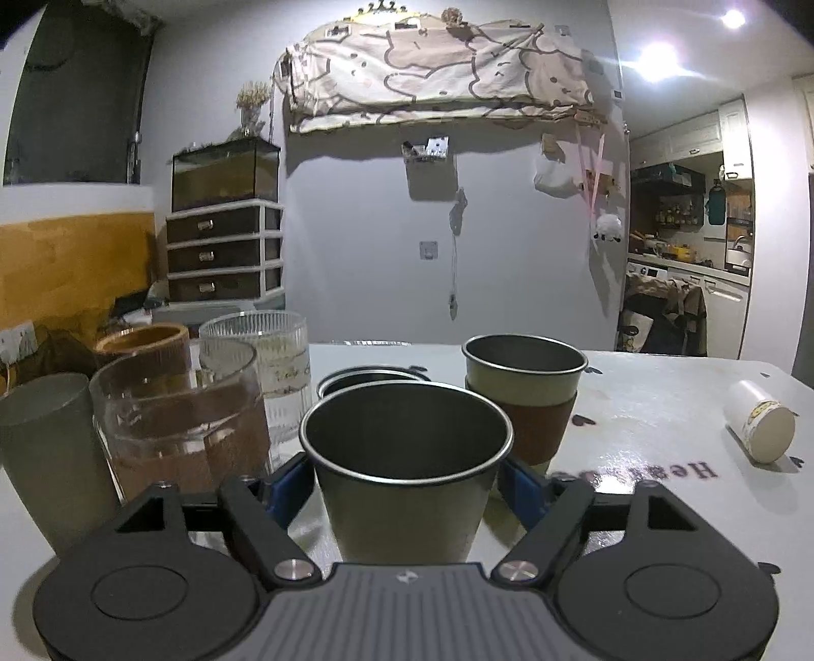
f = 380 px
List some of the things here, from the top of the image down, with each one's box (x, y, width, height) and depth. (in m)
1. patterned fabric cover: [275, 15, 319, 118], 0.919 m
2. white plastic bag: [533, 134, 45, 64], 1.019 m
3. glass fish tank: [172, 137, 108, 75], 0.907 m
4. clear glass cup: [199, 311, 113, 156], 0.223 m
5. brown cup: [94, 323, 96, 54], 0.177 m
6. cup with brown sleeve: [462, 334, 126, 139], 0.214 m
7. clear glass cup: [90, 338, 181, 162], 0.119 m

